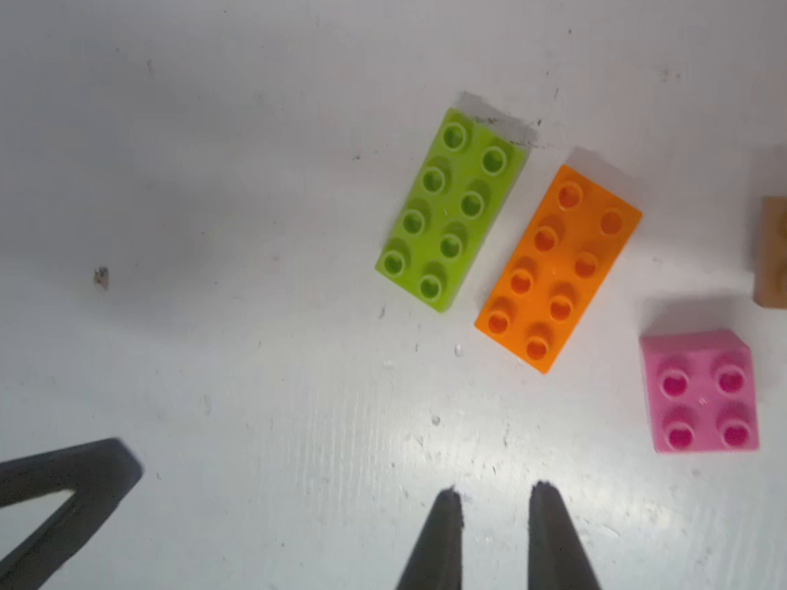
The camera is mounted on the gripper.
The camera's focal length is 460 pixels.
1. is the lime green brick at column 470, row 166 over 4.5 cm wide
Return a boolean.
false
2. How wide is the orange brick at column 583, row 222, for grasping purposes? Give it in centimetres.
around 3.0 cm
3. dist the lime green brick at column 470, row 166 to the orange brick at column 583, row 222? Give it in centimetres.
around 4.2 cm
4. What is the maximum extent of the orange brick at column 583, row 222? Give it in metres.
around 0.062 m
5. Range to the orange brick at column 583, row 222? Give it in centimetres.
around 15.3 cm
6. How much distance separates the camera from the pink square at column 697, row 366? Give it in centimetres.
around 14.2 cm
